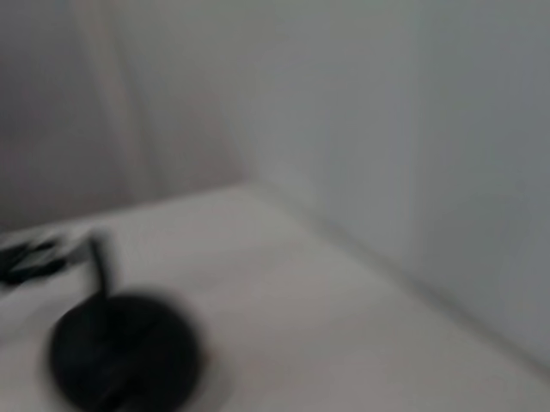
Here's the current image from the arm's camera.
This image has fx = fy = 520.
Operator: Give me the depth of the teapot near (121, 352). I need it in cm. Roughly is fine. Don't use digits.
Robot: Forty centimetres.
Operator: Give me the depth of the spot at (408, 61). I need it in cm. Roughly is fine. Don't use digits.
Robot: Forty-six centimetres.
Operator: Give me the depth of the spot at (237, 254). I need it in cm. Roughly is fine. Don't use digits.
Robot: Sixty-five centimetres.
